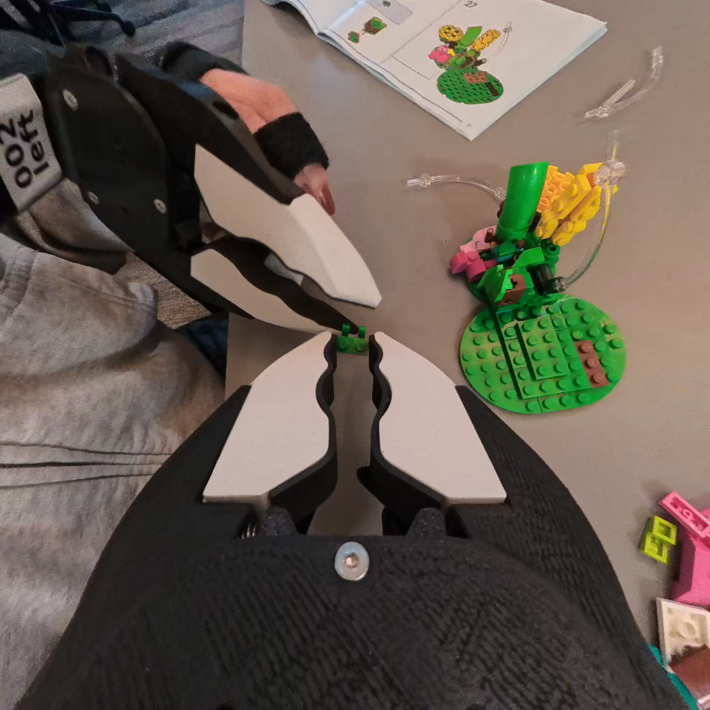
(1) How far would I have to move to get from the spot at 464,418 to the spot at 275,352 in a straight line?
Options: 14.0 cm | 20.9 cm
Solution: 14.0 cm
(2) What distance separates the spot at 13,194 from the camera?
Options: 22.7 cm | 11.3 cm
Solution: 11.3 cm
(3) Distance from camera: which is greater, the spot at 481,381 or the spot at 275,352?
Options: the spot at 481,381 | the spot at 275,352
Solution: the spot at 275,352
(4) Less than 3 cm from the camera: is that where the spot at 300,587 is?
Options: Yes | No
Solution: No
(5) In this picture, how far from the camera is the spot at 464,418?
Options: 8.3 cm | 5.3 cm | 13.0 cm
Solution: 8.3 cm
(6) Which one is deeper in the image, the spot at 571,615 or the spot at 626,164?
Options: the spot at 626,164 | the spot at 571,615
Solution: the spot at 626,164
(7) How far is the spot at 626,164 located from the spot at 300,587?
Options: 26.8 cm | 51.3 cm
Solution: 26.8 cm
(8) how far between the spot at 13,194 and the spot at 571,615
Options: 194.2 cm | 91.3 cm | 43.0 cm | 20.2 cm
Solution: 20.2 cm
